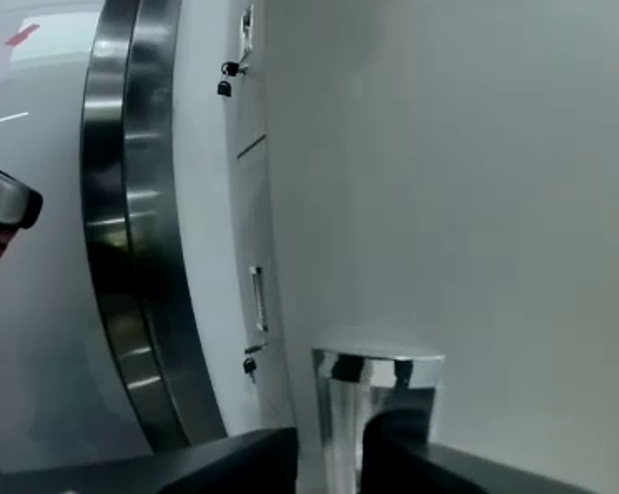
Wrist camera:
1. depth of the locker door at [554, 217]
In mm, please. Roughly is fine. Just the number.
101
2. Pixel [158, 183] or pixel [341, 250]: which one is nearer the camera?
pixel [341, 250]
3. What depth would a depth sensor at the camera report for pixel [132, 225]? In mm, please. Roughly is fine. Just the number.
350
4. Which one is more distant from the lens: pixel [298, 321] or pixel [187, 242]?
pixel [187, 242]
5. How far is pixel [120, 167] away from the locker door at [554, 217]? In mm, please. Roughly is fine. Just the number.
487
6. Hey, which is nearer the camera, pixel [461, 133] or pixel [120, 167]?
pixel [461, 133]
